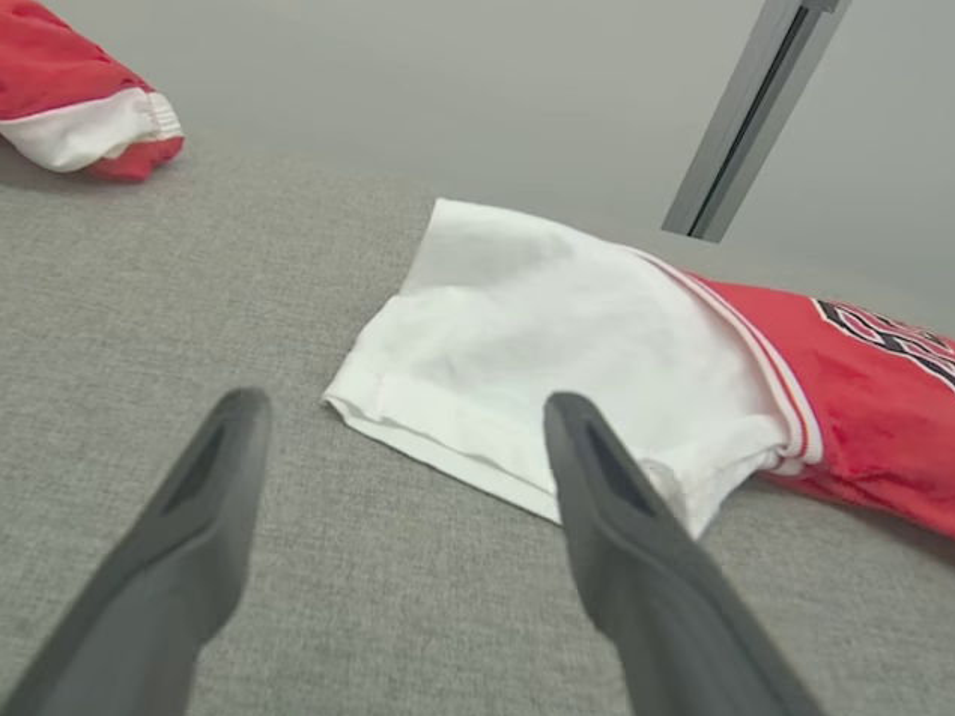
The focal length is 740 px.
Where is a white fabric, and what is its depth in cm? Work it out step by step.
Location: (536, 312)
Opposite edges: (399, 294), (764, 467)
Span in the image = √((764 - 399)² + (467 - 294)²) = 404 px
Actual span ≈ 12.6 cm
Depth = focal length · actual span / span in the image = 740 · 12.6 / 404 = 23.1 cm
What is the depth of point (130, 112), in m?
0.313
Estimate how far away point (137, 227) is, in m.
0.292
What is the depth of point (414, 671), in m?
0.168
